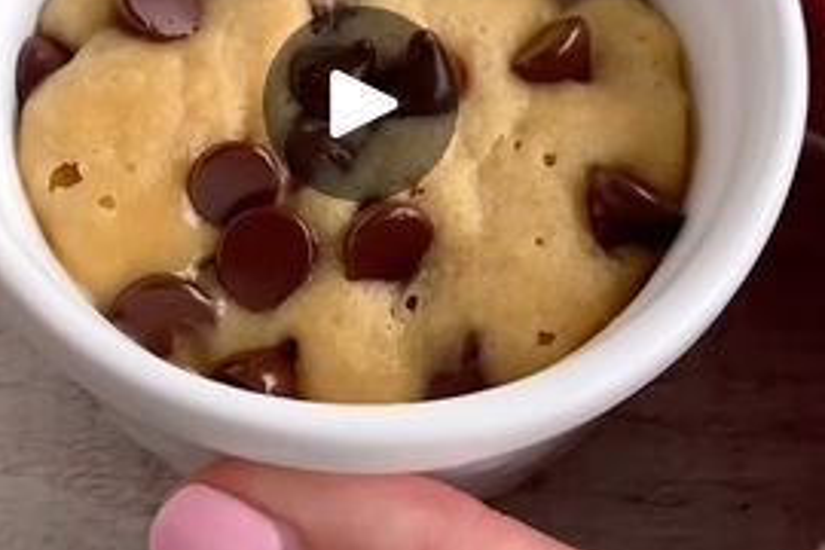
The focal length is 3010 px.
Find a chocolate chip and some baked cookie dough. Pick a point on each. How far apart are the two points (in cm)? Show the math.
Chocolate chip: pixel (160, 310), depth ~ 30.1 cm
Baked cookie dough: pixel (300, 249), depth ~ 30.4 cm
Offset in the image plane ~ 1.5 cm
Depth offset = 30.4 - 30.1 = 0.3 cm
Total distance = sqrt(offset in the image plane**2 + depth offset**2) = sqrt(1.5**2 + 0.3**2) = 1.5 cm
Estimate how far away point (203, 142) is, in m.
0.310
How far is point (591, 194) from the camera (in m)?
0.308
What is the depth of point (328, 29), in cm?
31.8
